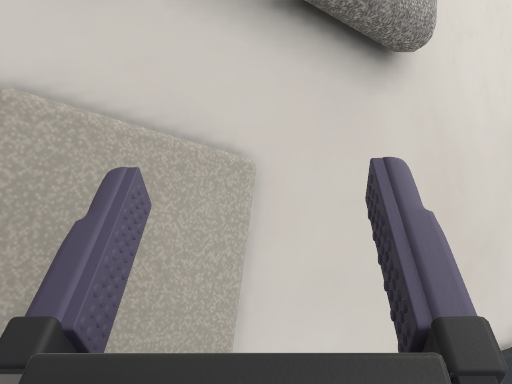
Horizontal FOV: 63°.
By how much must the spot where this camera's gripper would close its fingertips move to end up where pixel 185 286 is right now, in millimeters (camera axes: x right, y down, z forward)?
(-41, 59, 118)

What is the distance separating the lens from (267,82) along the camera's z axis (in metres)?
0.311

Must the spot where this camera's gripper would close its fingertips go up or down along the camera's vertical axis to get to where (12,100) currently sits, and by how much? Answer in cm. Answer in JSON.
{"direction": "up", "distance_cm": 3.9}

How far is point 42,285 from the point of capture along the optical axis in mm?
95

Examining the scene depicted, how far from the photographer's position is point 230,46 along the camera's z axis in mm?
290

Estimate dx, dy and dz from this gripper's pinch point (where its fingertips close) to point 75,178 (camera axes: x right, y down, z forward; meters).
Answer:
(-0.090, -0.004, 0.079)

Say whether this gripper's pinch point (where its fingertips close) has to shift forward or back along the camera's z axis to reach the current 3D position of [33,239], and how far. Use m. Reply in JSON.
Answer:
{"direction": "forward", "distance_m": 0.067}

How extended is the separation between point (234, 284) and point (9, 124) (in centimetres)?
15.6

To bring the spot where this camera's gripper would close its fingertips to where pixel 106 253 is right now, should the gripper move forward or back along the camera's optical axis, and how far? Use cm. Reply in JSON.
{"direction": "back", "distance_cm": 2.7}

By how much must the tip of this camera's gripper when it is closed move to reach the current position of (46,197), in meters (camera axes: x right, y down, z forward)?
(-0.100, 0.006, 0.071)

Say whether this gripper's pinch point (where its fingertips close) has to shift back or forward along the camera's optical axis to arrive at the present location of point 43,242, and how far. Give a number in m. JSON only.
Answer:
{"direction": "forward", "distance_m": 0.069}

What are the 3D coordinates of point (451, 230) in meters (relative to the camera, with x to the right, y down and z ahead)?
(0.230, 0.045, 0.490)

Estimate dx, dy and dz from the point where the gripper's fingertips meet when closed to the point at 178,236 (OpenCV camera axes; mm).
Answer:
(-45, 29, 115)

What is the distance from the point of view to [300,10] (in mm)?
335

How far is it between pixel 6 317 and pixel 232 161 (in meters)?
0.149

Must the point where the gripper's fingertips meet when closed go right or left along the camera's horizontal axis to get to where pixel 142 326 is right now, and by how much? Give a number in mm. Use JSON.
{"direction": "left", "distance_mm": 62}

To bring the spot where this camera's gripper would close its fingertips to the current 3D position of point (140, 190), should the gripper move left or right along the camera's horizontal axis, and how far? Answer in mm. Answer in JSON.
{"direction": "left", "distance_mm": 34}

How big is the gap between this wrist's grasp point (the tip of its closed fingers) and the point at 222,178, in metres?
0.138

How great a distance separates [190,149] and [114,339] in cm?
11.4

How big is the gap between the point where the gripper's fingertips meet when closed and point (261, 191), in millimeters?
176
